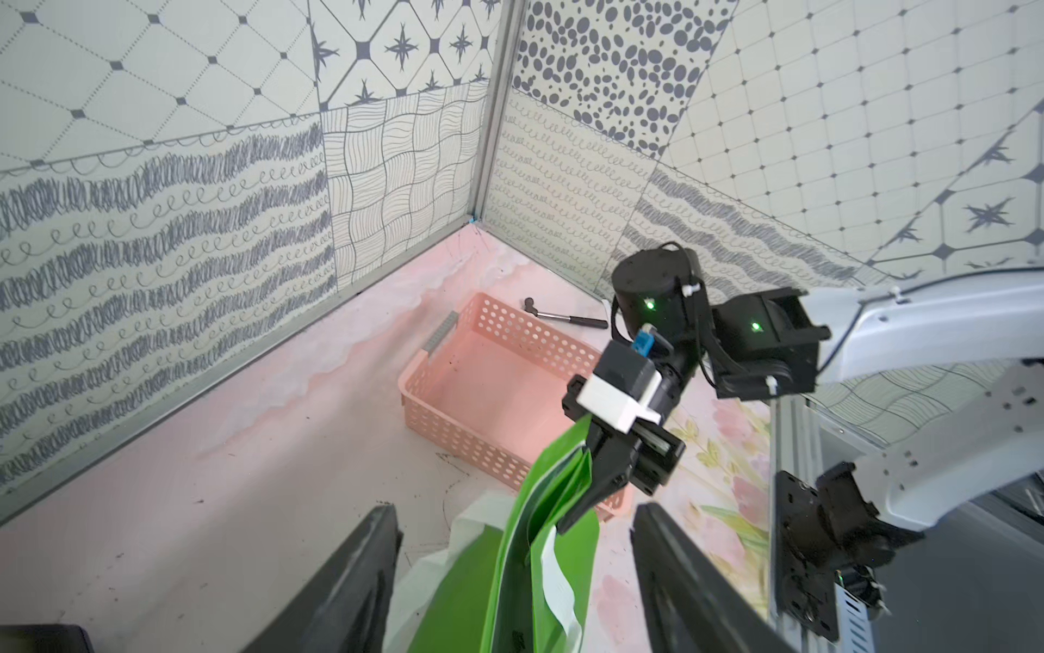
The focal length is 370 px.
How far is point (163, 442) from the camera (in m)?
0.403
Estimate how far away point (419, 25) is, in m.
0.501
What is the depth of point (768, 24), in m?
0.494
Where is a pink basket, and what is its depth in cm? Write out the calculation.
Pixel: (484, 386)
Edge pixels: (455, 454), (533, 317)
Size in the image = √((533 − 455)² + (454 − 317)²) = 158 px
Actual size ≈ 22.4 cm
Distance = focal length × actual size ÷ size in the image = 370 × 22.4 ÷ 158 = 52.5 cm
